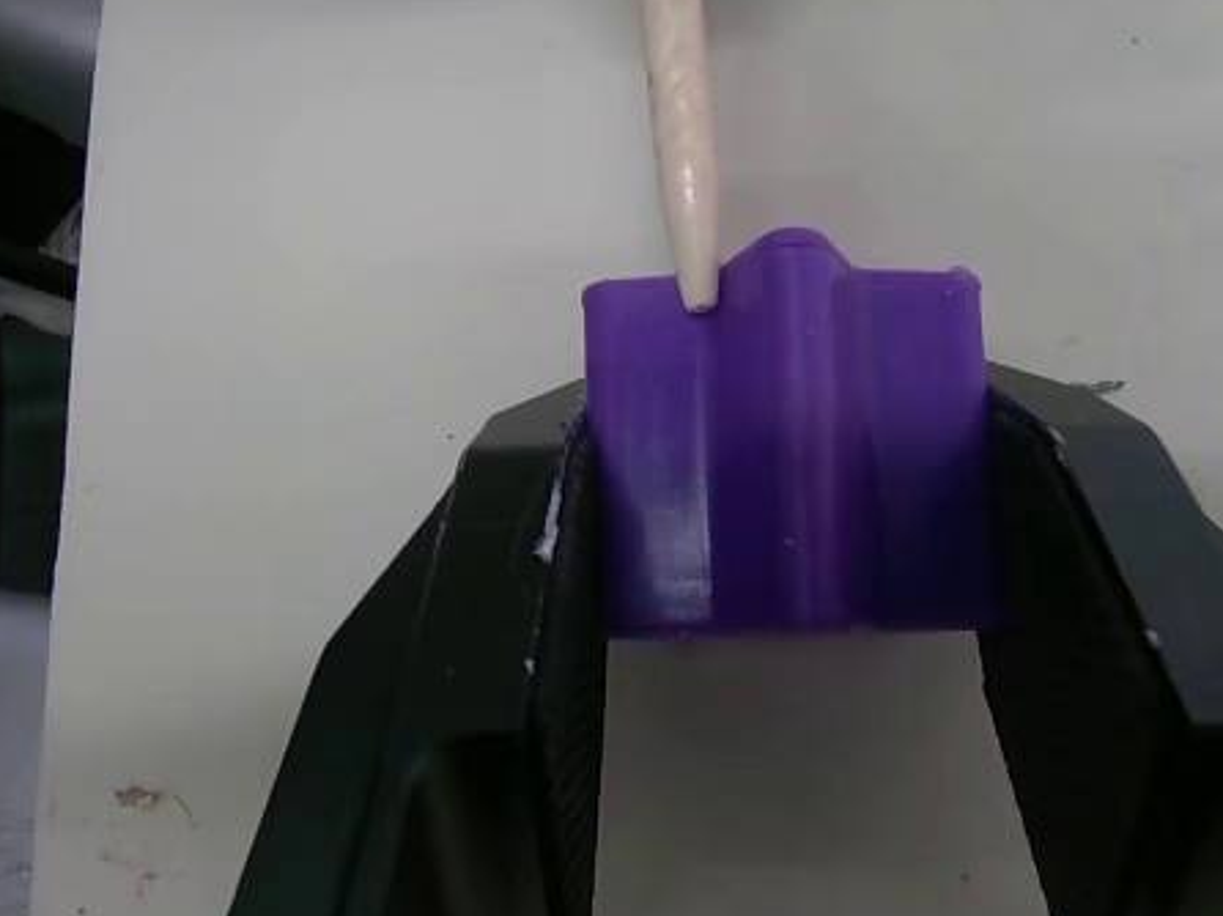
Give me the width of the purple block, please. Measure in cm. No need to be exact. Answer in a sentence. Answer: Edge to edge, the purple block spans 3 cm.
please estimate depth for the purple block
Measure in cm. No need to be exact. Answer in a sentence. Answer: The distance from the camera to the purple block is 8 cm.
